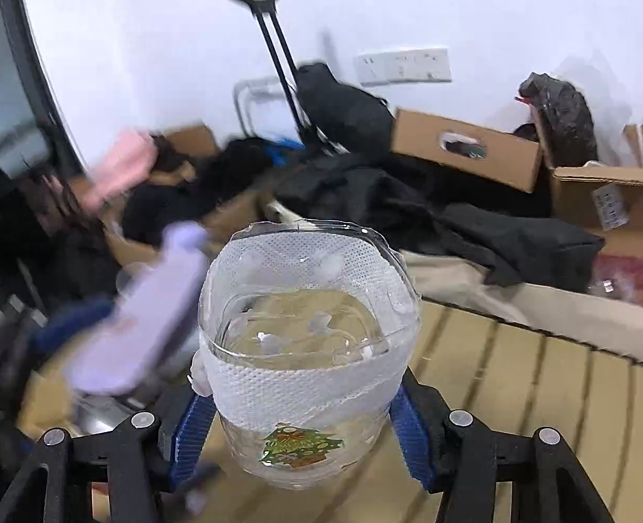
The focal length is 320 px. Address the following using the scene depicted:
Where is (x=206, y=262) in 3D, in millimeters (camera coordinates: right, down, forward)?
(-153, 1, 416)

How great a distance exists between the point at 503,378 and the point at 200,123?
1.336 m

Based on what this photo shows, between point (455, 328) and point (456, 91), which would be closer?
point (455, 328)

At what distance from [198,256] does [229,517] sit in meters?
0.326

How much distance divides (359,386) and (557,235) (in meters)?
0.300

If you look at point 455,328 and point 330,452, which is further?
point 455,328

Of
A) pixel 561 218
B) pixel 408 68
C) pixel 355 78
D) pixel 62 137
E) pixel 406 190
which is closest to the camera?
pixel 561 218

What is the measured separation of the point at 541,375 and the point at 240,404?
0.293 meters

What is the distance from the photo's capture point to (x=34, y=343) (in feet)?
0.391

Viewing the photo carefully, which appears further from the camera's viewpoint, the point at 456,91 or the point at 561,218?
the point at 456,91

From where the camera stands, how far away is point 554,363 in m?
0.246

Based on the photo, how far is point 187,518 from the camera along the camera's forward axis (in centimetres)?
20.6

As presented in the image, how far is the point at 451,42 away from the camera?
574mm

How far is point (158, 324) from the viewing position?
335 millimetres

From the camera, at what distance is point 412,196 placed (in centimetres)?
48.6

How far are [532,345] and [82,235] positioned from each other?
1102mm

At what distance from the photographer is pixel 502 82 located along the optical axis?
0.566 metres

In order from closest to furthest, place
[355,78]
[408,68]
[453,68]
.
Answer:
1. [453,68]
2. [408,68]
3. [355,78]

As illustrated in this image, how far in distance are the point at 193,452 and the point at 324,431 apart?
0.037 meters

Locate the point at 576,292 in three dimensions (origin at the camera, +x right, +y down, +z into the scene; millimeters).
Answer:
(277, 31, 269)

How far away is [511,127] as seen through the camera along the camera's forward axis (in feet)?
2.034

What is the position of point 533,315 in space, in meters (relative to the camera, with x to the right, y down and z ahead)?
(0.230, 0.055, 0.292)

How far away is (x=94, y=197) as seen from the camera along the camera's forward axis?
110.0 cm
